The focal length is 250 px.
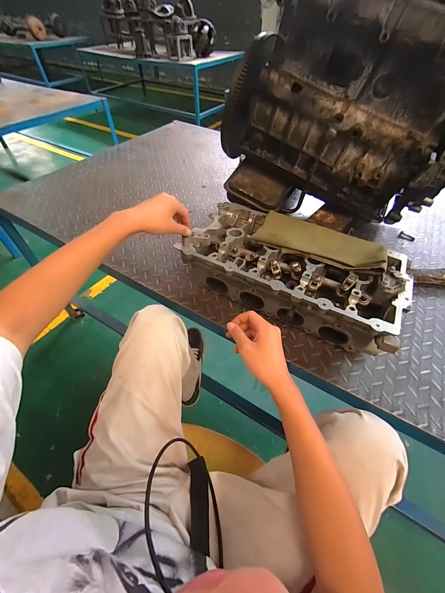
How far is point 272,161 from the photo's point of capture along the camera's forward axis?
0.78 meters

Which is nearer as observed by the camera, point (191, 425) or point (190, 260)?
point (190, 260)

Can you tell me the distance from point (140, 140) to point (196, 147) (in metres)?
0.29

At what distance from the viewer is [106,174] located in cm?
100.9

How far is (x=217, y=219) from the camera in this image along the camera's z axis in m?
0.62

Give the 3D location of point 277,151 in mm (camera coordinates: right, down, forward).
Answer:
(167, -441, 758)

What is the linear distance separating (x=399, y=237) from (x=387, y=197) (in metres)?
0.18

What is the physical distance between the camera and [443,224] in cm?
84.2

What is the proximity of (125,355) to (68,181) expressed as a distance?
0.84m

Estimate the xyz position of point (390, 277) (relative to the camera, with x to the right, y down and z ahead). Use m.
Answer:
(0.314, -0.036, 0.466)

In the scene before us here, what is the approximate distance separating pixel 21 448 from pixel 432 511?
152.5 centimetres

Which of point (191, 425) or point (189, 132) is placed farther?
point (189, 132)

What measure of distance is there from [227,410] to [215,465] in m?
0.47

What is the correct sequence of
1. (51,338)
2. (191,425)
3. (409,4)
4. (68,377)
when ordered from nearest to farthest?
1. (409,4)
2. (191,425)
3. (68,377)
4. (51,338)

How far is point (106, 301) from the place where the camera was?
4.906 ft

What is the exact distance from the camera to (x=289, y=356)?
1.699 ft

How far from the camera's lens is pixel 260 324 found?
0.38 metres

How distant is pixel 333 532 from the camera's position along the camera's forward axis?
282mm

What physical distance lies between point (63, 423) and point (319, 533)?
113.0 centimetres

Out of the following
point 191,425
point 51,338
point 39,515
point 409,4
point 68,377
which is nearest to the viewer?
point 39,515

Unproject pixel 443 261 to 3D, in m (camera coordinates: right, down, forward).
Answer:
(0.635, -0.102, 0.717)

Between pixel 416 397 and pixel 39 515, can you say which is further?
pixel 416 397

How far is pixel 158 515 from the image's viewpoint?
1.274 ft
